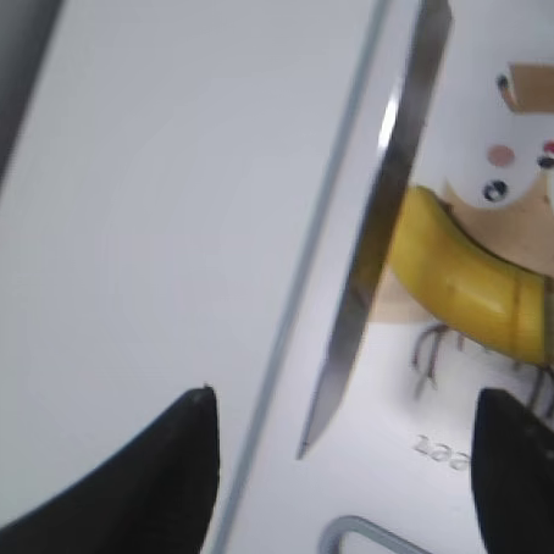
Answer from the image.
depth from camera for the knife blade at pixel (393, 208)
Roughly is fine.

It's about 272 mm away.

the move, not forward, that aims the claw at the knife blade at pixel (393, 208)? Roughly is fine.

Translate 24 mm right and 6 mm up.

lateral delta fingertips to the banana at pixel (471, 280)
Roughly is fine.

54 mm right, more or less.

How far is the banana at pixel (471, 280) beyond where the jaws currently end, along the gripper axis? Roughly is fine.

Roughly 130 mm.

